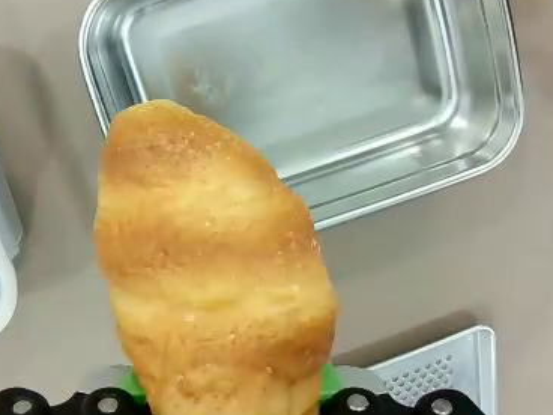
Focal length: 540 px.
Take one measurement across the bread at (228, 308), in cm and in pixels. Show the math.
Real size ≈ 4.3 cm
Edge pixels: (118, 336), (331, 283)
Size in pixels = √((331 - 118)² + (336 - 283)²) = 219 px
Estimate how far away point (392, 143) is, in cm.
27.3
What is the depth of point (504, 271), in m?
0.323
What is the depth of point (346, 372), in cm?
11.7
